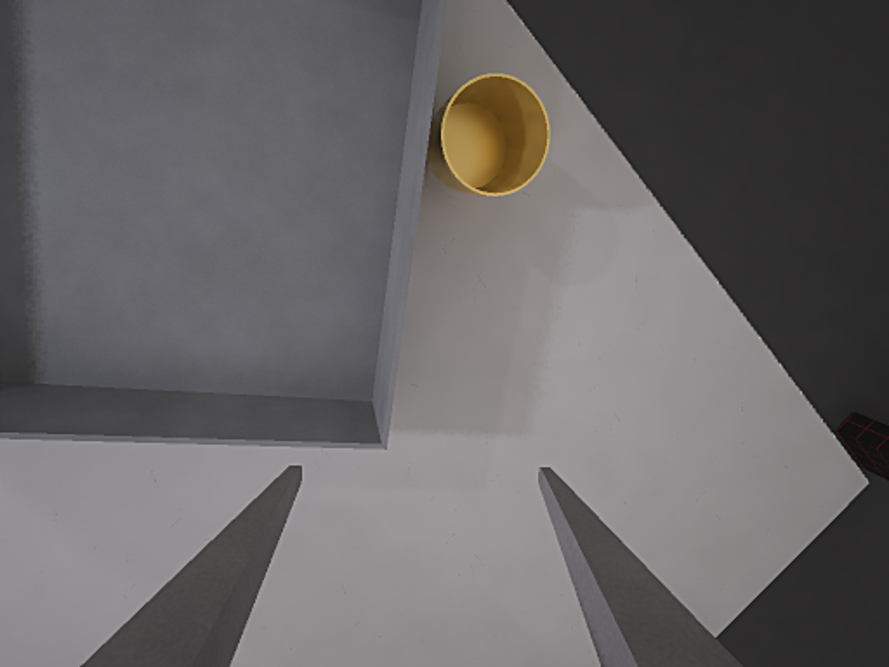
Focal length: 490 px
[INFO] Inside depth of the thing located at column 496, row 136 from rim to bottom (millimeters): 57mm
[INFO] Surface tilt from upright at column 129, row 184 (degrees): 90°
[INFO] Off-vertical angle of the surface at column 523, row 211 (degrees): 90°
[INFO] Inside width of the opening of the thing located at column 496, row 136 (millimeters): 57mm
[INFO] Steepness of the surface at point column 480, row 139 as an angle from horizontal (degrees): 0°
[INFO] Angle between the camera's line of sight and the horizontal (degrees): 70°
